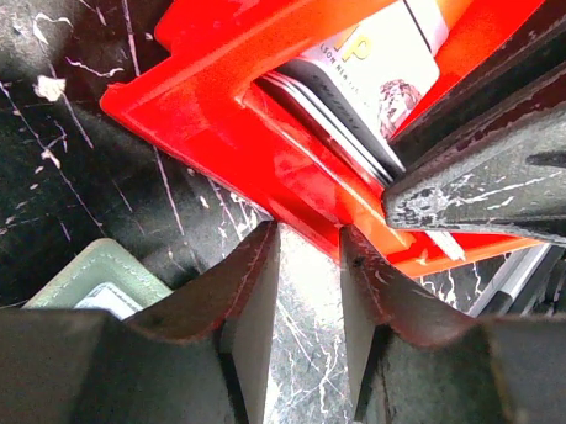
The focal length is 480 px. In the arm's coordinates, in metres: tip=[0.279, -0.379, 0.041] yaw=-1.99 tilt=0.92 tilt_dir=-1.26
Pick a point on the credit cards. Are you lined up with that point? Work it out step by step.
Credit cards: pixel (374, 68)
Spot straight below the gripper: (307, 232)
Error right in the image ≈ 0.037 m
Error up in the image ≈ 0.047 m
Image right, in the arm's axes = (cos(yaw), sin(yaw)) = (cos(-1.99), sin(-1.99)) = (-0.407, -0.913)
Image up, in the arm's axes = (-sin(yaw), cos(yaw)) = (0.913, -0.407)
Move = error right · image right + error up · image up = 0.037 · (-0.407, -0.913) + 0.047 · (0.913, -0.407) = (0.028, -0.053) m
New position = tip + move = (0.279, -0.379) + (0.028, -0.053) = (0.307, -0.432) m
Distance to move = √(0.028² + (-0.053)²) = 0.060 m
Lined up (within 0.02 m)? 0.060 ≥ 0.02, so no
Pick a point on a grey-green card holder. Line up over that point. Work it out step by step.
Grey-green card holder: pixel (104, 282)
Spot straight below the gripper: (307, 232)
Error right in the image ≈ -0.056 m
Error up in the image ≈ -0.002 m
Image right, in the arm's axes = (cos(yaw), sin(yaw)) = (cos(-1.99), sin(-1.99)) = (-0.407, -0.913)
Image up, in the arm's axes = (-sin(yaw), cos(yaw)) = (0.913, -0.407)
Move = error right · image right + error up · image up = -0.056 · (-0.407, -0.913) + (-0.002) · (0.913, -0.407) = (0.021, 0.052) m
New position = tip + move = (0.279, -0.379) + (0.021, 0.052) = (0.300, -0.327) m
Distance to move = √(0.021² + 0.052²) = 0.056 m
Lined up before moving (within 0.02 m)? 0.056 ≥ 0.02, so no
